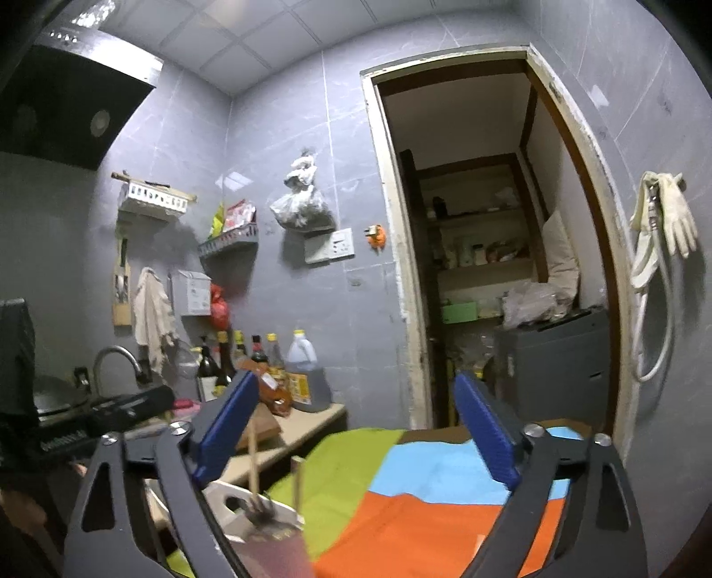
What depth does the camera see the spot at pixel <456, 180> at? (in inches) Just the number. 76
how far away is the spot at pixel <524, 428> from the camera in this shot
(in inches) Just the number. 3
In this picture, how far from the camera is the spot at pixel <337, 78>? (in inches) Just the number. 35
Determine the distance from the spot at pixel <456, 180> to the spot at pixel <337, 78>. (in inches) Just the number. 54
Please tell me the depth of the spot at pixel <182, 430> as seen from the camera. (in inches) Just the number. 3
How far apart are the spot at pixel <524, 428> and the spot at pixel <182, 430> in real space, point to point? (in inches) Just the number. 5
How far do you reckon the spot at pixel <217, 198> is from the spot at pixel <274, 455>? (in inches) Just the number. 43
